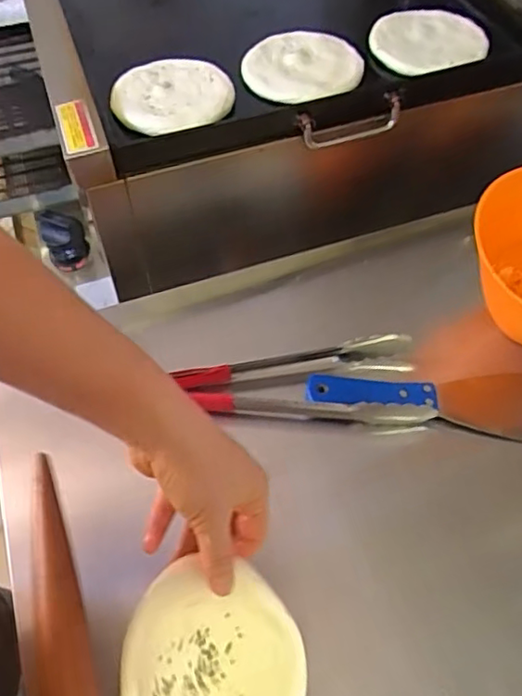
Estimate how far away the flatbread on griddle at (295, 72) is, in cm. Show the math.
Opposite edges: (241, 78), (360, 54)
Real size ≈ 13.6 cm
Size in pixels = √((360 - 241)² + (78 - 54)²) = 121 px
Focal length ≈ 620 px
Depth = focal length · real size / size in pixels = 620 · 13.6 / 121 = 69.7 cm
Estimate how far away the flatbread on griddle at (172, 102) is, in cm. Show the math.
Opposite edges: (110, 108), (232, 83)
Real size ≈ 13.2 cm
Size in pixels = √((232 - 110)² + (108 - 83)²) = 125 px
Depth = focal length · real size / size in pixels = 620 · 13.2 / 125 = 65.5 cm
